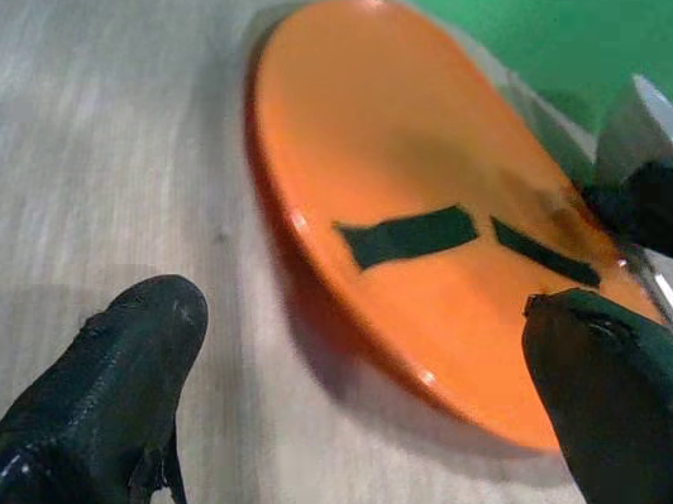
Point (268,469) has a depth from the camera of 12 centimeters.
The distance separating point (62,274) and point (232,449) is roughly 5 centimeters.
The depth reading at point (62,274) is 11 centimeters.
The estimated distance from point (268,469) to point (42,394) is 7 centimeters.
